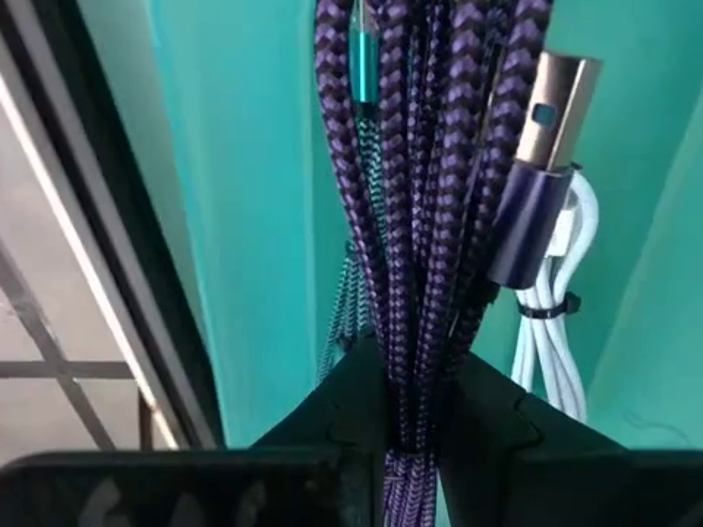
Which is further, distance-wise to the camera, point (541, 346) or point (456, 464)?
point (541, 346)

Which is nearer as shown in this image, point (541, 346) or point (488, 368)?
point (488, 368)

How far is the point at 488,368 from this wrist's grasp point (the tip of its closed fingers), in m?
0.028

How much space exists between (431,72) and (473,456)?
0.058 metres

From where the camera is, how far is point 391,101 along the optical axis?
70 mm

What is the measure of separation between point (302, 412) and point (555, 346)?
3.68 inches

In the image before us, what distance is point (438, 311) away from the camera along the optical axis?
0.076 m

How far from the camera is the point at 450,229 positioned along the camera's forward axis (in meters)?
0.070

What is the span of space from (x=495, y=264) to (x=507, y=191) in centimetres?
1.2

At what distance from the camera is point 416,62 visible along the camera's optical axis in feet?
0.229

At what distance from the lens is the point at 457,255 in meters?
0.073

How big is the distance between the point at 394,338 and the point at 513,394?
0.068ft

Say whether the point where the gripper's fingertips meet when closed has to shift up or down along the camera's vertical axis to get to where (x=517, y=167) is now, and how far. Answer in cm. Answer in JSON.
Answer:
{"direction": "up", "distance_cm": 3.6}

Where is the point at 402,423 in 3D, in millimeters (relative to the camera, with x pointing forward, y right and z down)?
(86, 9, 29)

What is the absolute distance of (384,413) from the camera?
7.7 centimetres

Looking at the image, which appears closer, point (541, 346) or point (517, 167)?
point (517, 167)

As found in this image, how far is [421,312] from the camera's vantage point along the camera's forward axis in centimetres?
7.9

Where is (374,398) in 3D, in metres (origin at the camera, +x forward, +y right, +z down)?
(0.072, 0.003, 0.021)

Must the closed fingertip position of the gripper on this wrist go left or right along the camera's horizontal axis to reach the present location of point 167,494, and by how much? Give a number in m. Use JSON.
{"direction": "left", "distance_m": 0.027}

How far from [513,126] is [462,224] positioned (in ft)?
0.051

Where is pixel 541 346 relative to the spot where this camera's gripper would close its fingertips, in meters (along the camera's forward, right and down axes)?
(0.025, 0.041, 0.003)

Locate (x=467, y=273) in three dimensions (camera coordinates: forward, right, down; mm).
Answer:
(76, 19, 2)

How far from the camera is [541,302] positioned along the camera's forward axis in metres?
0.130

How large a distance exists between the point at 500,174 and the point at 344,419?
41mm

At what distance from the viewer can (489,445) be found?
0.065 m
